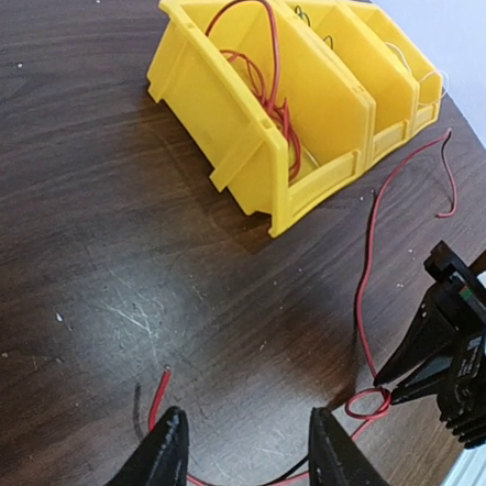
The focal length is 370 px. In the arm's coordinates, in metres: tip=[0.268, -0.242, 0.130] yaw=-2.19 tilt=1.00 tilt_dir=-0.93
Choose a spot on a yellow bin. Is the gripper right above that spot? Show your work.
Yellow bin: pixel (205, 89)
Spot straight below the gripper: (156, 418)
Offset right in the image ≈ -0.004 m
Offset up in the image ≈ 0.201 m
Image right, in the arm's axes = (cos(yaw), sin(yaw)) = (cos(-2.19), sin(-2.19)) = (-0.580, -0.814)
Image up, in the arm's axes = (-sin(yaw), cos(yaw)) = (0.814, -0.580)
Move = offset right * image right + offset up * image up = -0.004 * (-0.580, -0.814) + 0.201 * (0.814, -0.580) = (0.166, -0.113) m
Goal = tip + move = (0.268, -0.242) + (0.166, -0.113) = (0.434, -0.355) m
Length of the move = sqrt(0.166^2 + (-0.113)^2) = 0.201 m
Lined up (within 0.02 m)? 0.201 >= 0.02, so no
